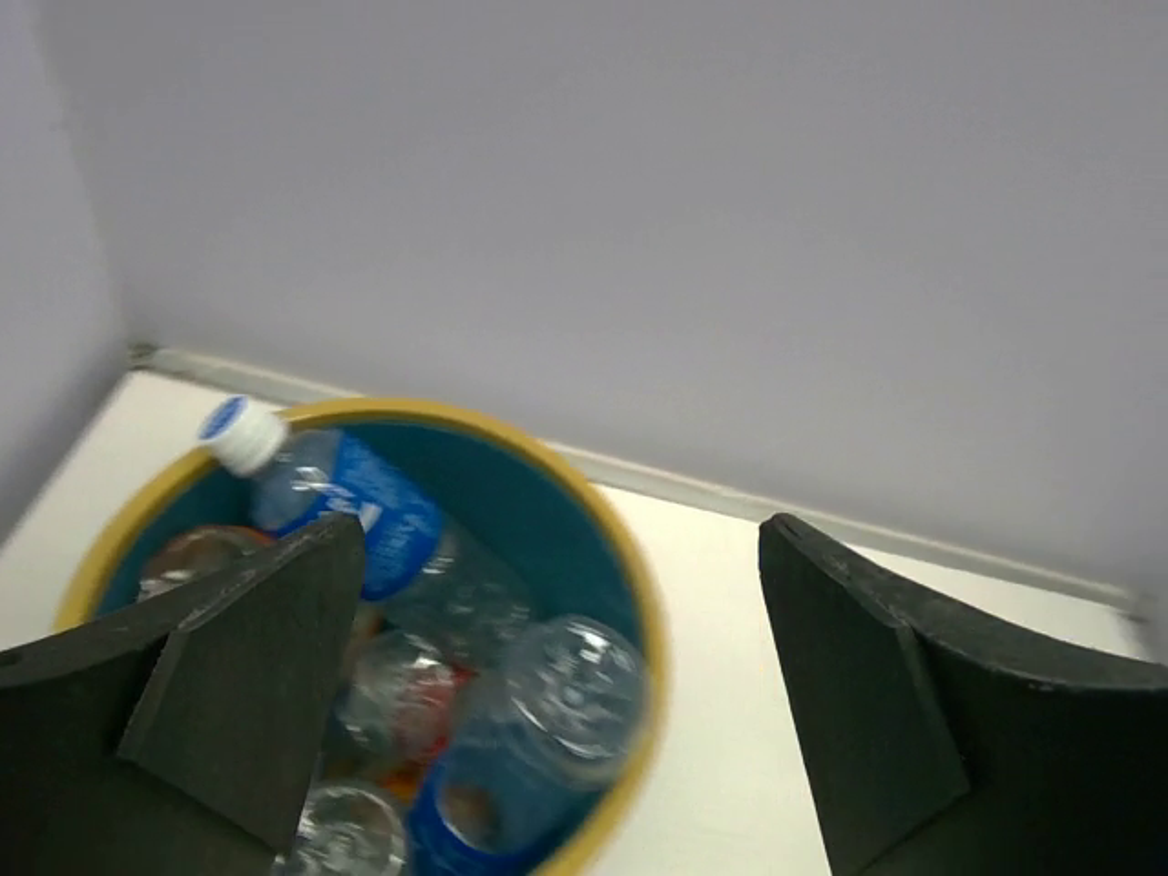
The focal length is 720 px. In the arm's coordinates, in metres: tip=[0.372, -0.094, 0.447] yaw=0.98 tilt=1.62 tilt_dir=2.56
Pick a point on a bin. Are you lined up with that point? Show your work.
Bin: pixel (637, 581)
Going straight down, the gripper lands at: (433, 819)
Gap right in the image ≈ 0.078 m
Gap up in the image ≈ 0.096 m
Image right, in the arm's axes = (cos(yaw), sin(yaw)) = (cos(0.98), sin(0.98)) = (0.557, 0.830)
Image up, in the arm's axes = (-sin(yaw), cos(yaw)) = (-0.830, 0.557)
Move = gap right × image right + gap up × image up = 0.078 × (0.557, 0.830) + 0.096 × (-0.830, 0.557) = (-0.036, 0.118) m
Goal = tip + move = (0.372, -0.094) + (-0.036, 0.118) = (0.336, 0.024) m
Distance to move = √((-0.036)² + 0.118²) = 0.123 m
Lined up (within 0.02 m)? 0.123 ≥ 0.02, so no
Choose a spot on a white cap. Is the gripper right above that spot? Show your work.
White cap: pixel (247, 438)
Going straight down, the gripper lands at: (433, 819)
Gap right in the image ≈ -0.112 m
Gap up in the image ≈ 0.131 m
Image right, in the arm's axes = (cos(yaw), sin(yaw)) = (cos(0.98), sin(0.98)) = (0.557, 0.830)
Image up, in the arm's axes = (-sin(yaw), cos(yaw)) = (-0.830, 0.557)
Move = gap right × image right + gap up × image up = -0.112 × (0.557, 0.830) + 0.131 × (-0.830, 0.557) = (-0.171, -0.020) m
Goal = tip + move = (0.372, -0.094) + (-0.171, -0.020) = (0.201, -0.114) m
Distance to move = √((-0.171)² + (-0.020)²) = 0.172 m
Lined up (within 0.02 m)? 0.172 ≥ 0.02, so no
